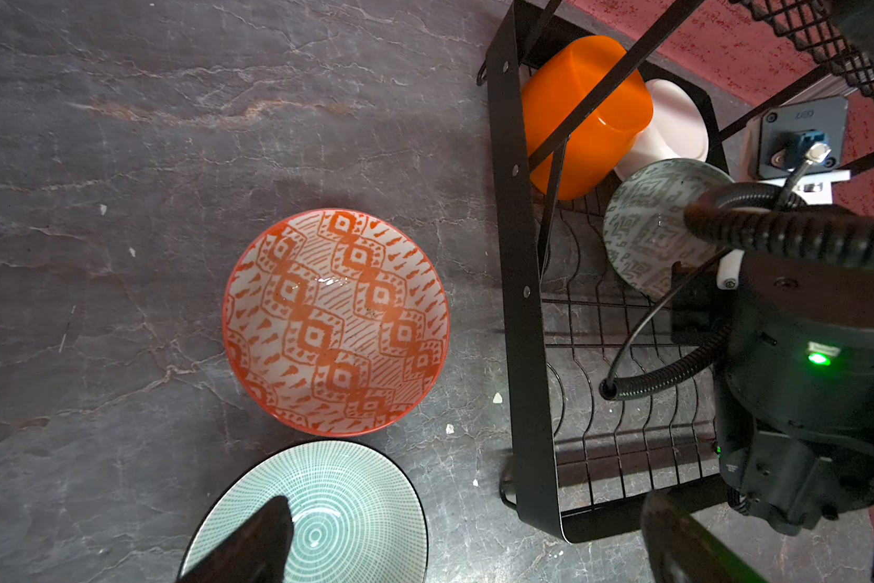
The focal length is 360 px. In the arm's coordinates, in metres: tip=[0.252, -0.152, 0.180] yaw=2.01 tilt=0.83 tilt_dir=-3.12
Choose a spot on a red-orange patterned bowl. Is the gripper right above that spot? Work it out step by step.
Red-orange patterned bowl: pixel (336, 316)
Spot straight below the gripper: (375, 464)
Error right in the image ~ -0.026 m
Error up in the image ~ 0.084 m
Image right, in the arm's axes = (cos(yaw), sin(yaw)) = (cos(2.01), sin(2.01)) = (-0.425, 0.905)
Image up, in the arm's axes = (-sin(yaw), cos(yaw)) = (-0.905, -0.425)
Move = error right * image right + error up * image up = -0.026 * (-0.425, 0.905) + 0.084 * (-0.905, -0.425) = (-0.065, -0.059) m
Target = tip + move = (0.252, -0.152) + (-0.065, -0.059) = (0.187, -0.211) m
Length of the move = sqrt((-0.065)**2 + (-0.059)**2) = 0.088 m
Lined up (within 0.02 m)? 0.088 >= 0.02, so no
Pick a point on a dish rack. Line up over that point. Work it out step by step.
Dish rack: pixel (595, 449)
Spot straight below the gripper: (375, 464)
Error right in the image ~ 0.209 m
Error up in the image ~ -0.003 m
Image right, in the arm's axes = (cos(yaw), sin(yaw)) = (cos(2.01), sin(2.01)) = (-0.425, 0.905)
Image up, in the arm's axes = (-sin(yaw), cos(yaw)) = (-0.905, -0.425)
Move = error right * image right + error up * image up = 0.209 * (-0.425, 0.905) + (-0.003) * (-0.905, -0.425) = (-0.086, 0.190) m
Target = tip + move = (0.252, -0.152) + (-0.086, 0.190) = (0.166, 0.038) m
Length of the move = sqrt((-0.086)**2 + 0.190**2) = 0.209 m
Lined up to begin with (within 0.02 m)? 0.209 >= 0.02, so no
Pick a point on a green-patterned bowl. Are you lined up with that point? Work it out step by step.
Green-patterned bowl: pixel (354, 576)
Spot straight below the gripper: (375, 464)
Error right in the image ~ -0.003 m
Error up in the image ~ -0.062 m
Image right, in the arm's axes = (cos(yaw), sin(yaw)) = (cos(2.01), sin(2.01)) = (-0.425, 0.905)
Image up, in the arm's axes = (-sin(yaw), cos(yaw)) = (-0.905, -0.425)
Move = error right * image right + error up * image up = -0.003 * (-0.425, 0.905) + (-0.062) * (-0.905, -0.425) = (0.057, 0.024) m
Target = tip + move = (0.252, -0.152) + (0.057, 0.024) = (0.309, -0.128) m
Length of the move = sqrt(0.057**2 + 0.024**2) = 0.062 m
Lined up (within 0.02 m)? 0.062 >= 0.02, so no
